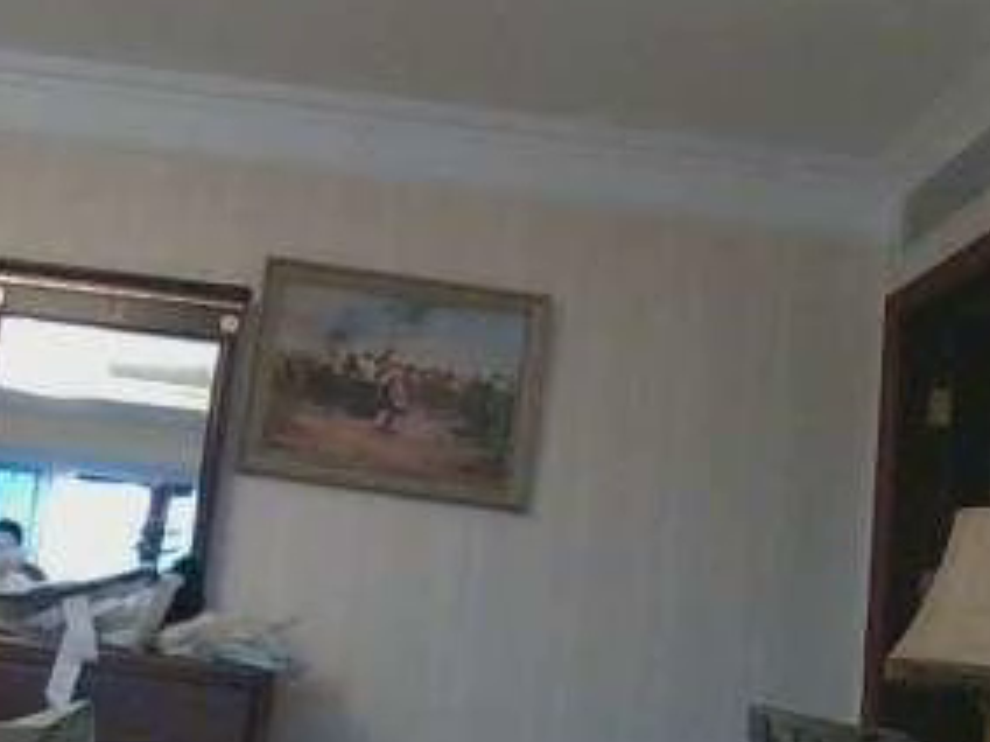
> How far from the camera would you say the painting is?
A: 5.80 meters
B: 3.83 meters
B
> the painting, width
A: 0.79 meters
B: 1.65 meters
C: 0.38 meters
A
